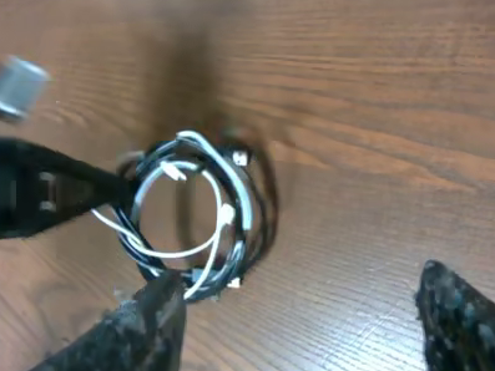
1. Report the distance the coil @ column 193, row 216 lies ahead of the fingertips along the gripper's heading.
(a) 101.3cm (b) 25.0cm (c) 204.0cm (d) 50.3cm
b
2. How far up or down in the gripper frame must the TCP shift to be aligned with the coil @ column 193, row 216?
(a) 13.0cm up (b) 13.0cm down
b
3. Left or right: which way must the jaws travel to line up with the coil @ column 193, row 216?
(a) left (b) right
a
